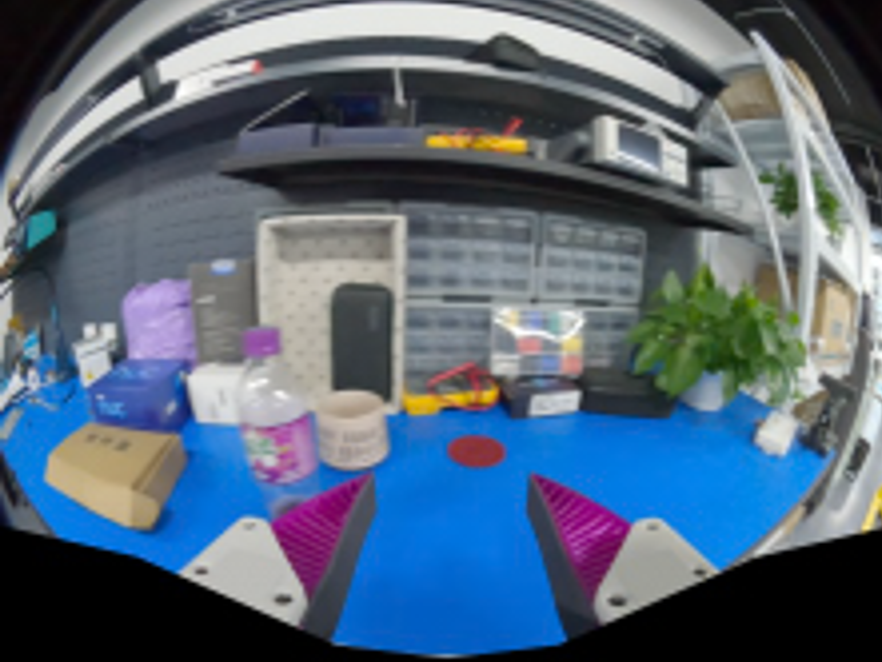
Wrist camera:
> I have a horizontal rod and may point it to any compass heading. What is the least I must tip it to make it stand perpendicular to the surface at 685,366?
about 25°
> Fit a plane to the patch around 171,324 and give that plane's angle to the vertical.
about 9°
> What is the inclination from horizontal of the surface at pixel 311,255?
about 90°
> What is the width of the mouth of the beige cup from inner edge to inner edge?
about 8.5cm
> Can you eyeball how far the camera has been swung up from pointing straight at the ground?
about 76°
